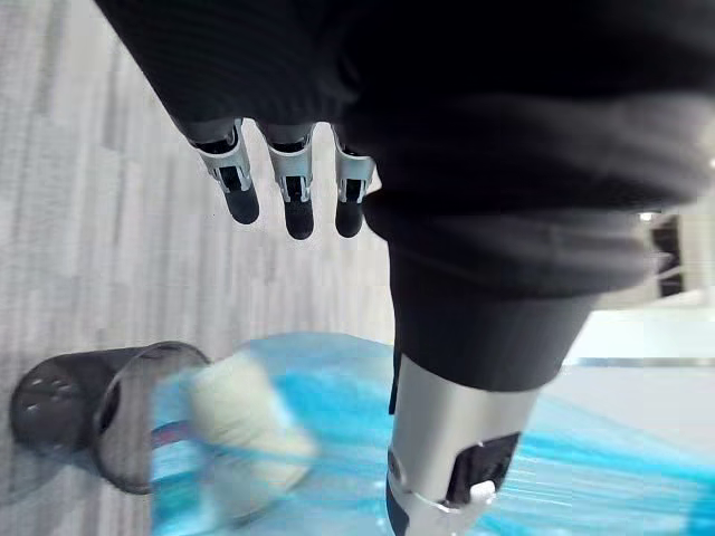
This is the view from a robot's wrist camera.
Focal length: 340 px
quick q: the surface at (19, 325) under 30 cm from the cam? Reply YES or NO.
NO
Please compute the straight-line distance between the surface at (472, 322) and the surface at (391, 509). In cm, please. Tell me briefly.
A string stretched from the surface at (472, 322) to the surface at (391, 509) would measure 6 cm.
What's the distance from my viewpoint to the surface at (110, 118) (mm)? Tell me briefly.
The camera sees the surface at (110, 118) at a depth of 649 mm.
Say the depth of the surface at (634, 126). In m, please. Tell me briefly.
The z-distance from the camera to the surface at (634, 126) is 0.05 m.
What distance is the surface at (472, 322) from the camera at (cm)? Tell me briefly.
From the viewpoint of this photo, the surface at (472, 322) is 6 cm away.
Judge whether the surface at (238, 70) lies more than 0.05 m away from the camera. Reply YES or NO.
YES
